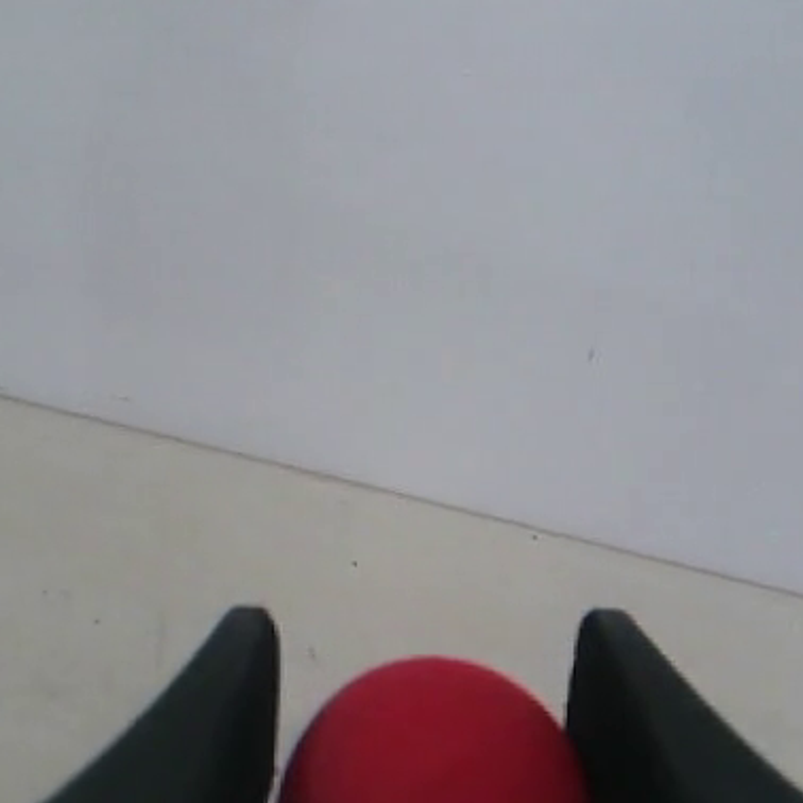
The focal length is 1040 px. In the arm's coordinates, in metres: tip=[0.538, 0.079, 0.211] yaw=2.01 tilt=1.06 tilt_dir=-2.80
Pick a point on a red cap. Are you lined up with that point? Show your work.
Red cap: pixel (432, 801)
Going straight down, the gripper lands at: (434, 687)
Offset right in the picture ≈ -0.002 m
Offset up in the picture ≈ -0.018 m
Picture right, in the arm's axes = (cos(yaw), sin(yaw)) = (cos(2.01), sin(2.01)) = (-0.425, 0.905)
Picture up, in the arm's axes = (-sin(yaw), cos(yaw)) = (-0.905, -0.425)
Move = offset right · picture right + offset up · picture up = -0.002 · (-0.425, 0.905) + (-0.018) · (-0.905, -0.425) = (0.017, 0.006) m
New position = tip + move = (0.538, 0.079) + (0.017, 0.006) = (0.555, 0.085) m
Distance to move = √(0.017² + 0.006²) = 0.018 m
Lined up (within 0.02 m)? 0.018 < 0.02, so yes
